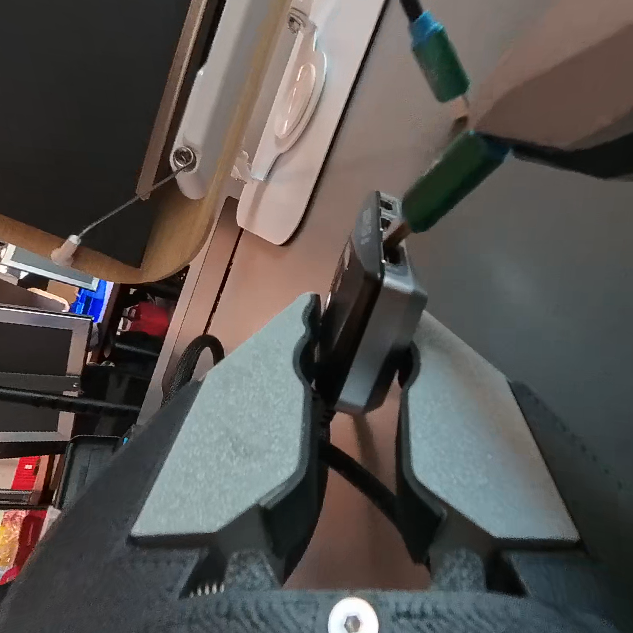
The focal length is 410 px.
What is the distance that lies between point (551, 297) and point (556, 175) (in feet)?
0.15

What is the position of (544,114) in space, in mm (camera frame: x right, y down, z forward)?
(38, -33, 66)

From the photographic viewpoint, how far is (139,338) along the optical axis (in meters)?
2.28

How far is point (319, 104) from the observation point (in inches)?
12.94

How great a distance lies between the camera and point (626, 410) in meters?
0.10

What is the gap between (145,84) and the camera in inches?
8.73

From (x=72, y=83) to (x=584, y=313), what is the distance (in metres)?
0.25

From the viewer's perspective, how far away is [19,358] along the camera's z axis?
0.67 m

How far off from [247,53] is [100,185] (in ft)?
0.33

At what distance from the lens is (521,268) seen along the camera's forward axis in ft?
0.46

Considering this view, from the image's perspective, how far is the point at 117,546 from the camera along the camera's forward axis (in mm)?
64

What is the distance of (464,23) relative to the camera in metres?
0.21

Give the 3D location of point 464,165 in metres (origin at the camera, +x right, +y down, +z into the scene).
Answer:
(0.033, -0.032, 0.088)

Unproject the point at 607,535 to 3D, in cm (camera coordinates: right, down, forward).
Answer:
(4.5, 3.4, 5.7)

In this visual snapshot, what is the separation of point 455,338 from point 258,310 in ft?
0.81

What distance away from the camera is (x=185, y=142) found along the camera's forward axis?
215 mm
